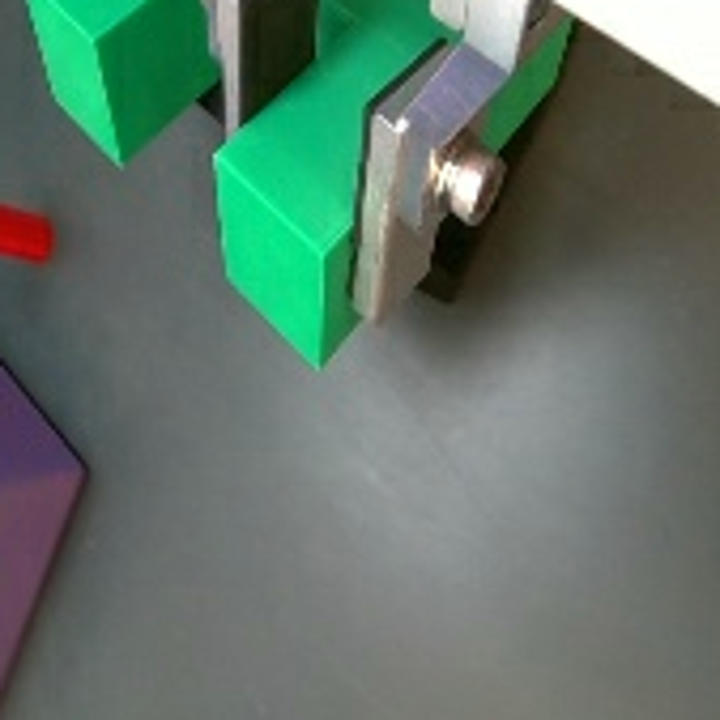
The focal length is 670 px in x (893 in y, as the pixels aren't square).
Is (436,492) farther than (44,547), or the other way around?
(44,547)

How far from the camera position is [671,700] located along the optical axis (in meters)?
0.19

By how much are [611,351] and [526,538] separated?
0.156ft

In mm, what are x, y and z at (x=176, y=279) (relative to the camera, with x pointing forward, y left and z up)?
(247, 69, 23)

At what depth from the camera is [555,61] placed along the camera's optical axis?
189mm

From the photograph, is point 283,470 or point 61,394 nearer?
point 283,470

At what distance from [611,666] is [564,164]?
0.357ft

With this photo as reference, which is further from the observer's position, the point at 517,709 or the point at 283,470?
the point at 283,470

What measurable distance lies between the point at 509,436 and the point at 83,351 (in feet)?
0.55

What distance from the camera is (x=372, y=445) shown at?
0.22m

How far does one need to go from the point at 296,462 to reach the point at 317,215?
106 mm

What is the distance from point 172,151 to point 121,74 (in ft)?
0.28

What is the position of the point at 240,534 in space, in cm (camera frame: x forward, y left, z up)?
(23.6, 4.3, -4.7)

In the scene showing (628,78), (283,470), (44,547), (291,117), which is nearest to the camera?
(291,117)

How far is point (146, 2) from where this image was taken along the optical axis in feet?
0.53

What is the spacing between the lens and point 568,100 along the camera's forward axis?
0.20 meters

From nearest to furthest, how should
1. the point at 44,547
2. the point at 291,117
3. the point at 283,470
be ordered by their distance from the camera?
the point at 291,117, the point at 283,470, the point at 44,547

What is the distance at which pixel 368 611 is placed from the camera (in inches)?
8.65

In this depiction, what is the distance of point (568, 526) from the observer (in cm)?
20.1

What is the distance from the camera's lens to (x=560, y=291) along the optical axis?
0.20m

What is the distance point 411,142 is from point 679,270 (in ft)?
0.36

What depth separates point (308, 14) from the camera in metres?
0.15

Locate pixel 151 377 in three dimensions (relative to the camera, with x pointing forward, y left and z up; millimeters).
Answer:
(250, 80, -5)
